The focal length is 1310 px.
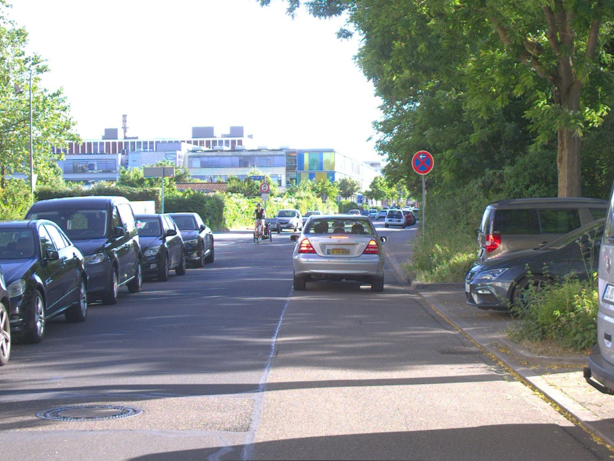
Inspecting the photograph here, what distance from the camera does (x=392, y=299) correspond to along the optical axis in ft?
74.3

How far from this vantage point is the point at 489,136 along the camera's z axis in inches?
1548

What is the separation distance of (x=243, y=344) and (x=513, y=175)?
24985mm

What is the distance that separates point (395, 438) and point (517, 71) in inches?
691

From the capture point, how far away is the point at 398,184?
55.8 m

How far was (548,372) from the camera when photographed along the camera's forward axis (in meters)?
12.5

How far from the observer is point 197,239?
34.2m

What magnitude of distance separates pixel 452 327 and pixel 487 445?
9062 mm

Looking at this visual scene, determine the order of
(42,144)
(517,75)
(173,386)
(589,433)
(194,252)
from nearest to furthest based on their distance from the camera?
(589,433)
(173,386)
(517,75)
(194,252)
(42,144)

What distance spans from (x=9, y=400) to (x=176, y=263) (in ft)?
57.9

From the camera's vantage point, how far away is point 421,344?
15.3 meters

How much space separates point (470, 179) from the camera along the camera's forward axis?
135 feet

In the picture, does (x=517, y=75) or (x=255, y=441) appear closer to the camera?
(x=255, y=441)

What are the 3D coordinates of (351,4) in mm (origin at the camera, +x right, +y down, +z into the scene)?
(1147, -5752, 33656)

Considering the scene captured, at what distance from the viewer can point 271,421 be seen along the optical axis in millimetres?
9540

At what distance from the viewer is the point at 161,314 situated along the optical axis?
19.2 metres

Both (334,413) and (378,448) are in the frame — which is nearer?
(378,448)

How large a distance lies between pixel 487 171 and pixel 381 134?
42.4ft

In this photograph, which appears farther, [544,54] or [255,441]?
[544,54]

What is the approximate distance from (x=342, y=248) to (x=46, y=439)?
14663mm

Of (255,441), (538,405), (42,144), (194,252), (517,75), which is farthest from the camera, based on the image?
(42,144)

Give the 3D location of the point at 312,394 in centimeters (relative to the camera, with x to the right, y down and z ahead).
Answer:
(5, 136, 1098)

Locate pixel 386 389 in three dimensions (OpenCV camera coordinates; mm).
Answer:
(688, 1372, 11421)
